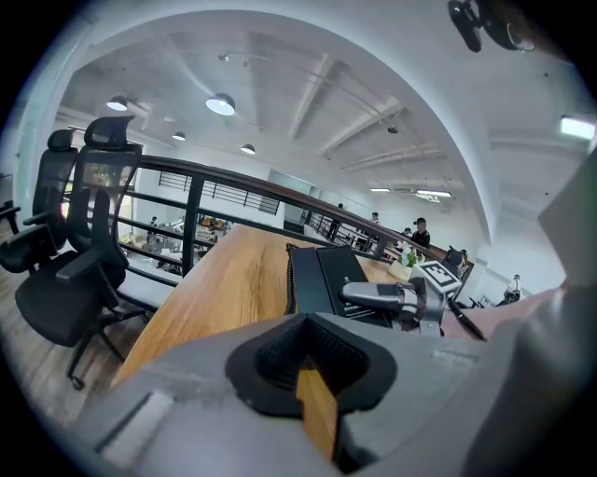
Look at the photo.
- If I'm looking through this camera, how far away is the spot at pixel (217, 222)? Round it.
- Around 4.7 meters
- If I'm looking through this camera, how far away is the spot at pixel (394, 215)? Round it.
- Around 5.5 meters
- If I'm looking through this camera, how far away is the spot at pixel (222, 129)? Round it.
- Around 4.3 meters
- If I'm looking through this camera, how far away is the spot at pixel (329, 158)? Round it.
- Around 5.5 meters
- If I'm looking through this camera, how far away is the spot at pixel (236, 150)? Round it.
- Around 5.1 meters
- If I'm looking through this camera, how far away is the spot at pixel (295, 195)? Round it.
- Around 0.8 meters
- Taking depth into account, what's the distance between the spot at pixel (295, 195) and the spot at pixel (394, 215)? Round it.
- Around 6.3 meters
